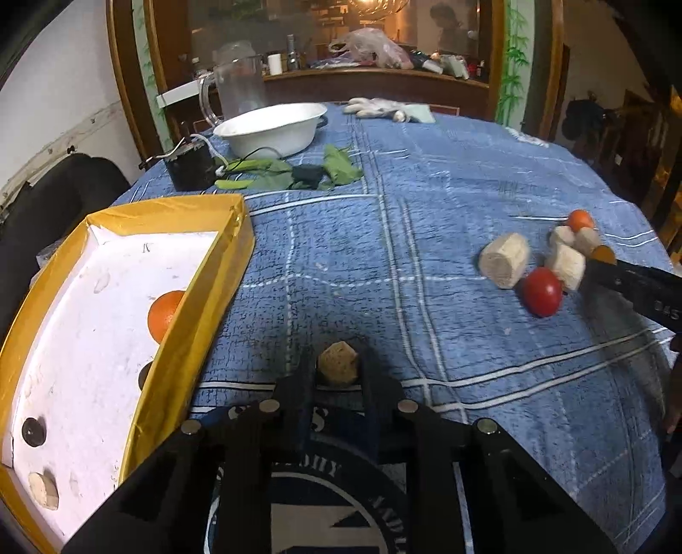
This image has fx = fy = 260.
Give me the range from the camera to the tray at column 200, row 328. In millimeters, please. No need to be exact.
~124 millimetres.
what depth is point column 364, row 114 at
In millimeters, please. No need to be exact.
~403 millimetres.
I need the actual distance from point column 352, row 173 to point column 229, row 81, not the on-screen one. In millimeters, please. No need to be exact.
~292 millimetres.
Does point column 185, row 238 fall at a range of less than 93 millimetres from the camera?
Nope.
depth of point column 229, row 81 relative to point column 187, row 273, how much more
In millimeters, please. No need to be exact.
~121 millimetres.
Which is closer: point column 352, row 173, point column 158, row 336?
Point column 158, row 336.
Distance between point column 187, row 273 and the tray at column 200, row 328 please
In millimeters, please. No need to be exact.
~75 millimetres.
quick q: point column 247, row 306 under 70 millimetres from the cam?
Nope.
